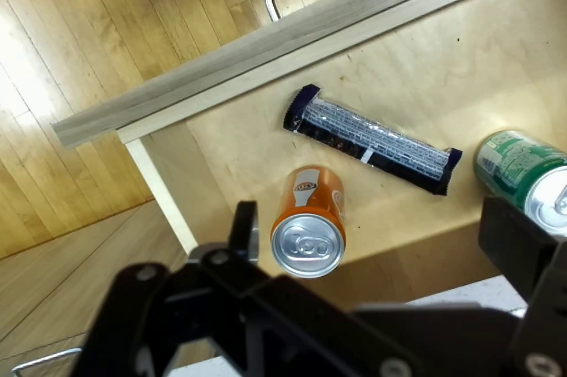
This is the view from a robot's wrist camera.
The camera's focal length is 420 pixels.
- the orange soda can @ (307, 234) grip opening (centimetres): 5.0
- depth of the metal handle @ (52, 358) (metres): 0.483
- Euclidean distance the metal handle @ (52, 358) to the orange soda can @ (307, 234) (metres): 0.383
